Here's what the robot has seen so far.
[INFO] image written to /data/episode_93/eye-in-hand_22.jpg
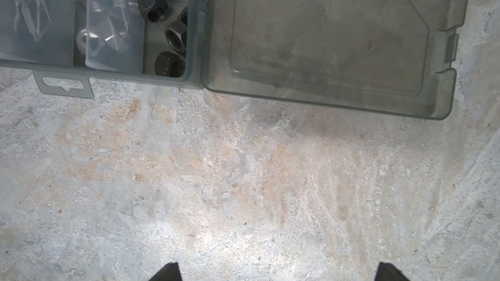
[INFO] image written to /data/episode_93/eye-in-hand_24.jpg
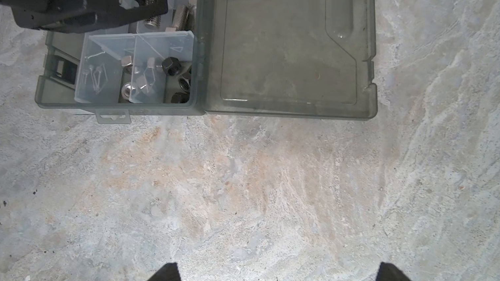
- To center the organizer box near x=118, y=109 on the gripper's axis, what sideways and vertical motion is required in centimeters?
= 17.6 to the left / 1.1 up
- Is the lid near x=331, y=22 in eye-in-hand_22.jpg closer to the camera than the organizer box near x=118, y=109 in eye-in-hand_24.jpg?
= yes
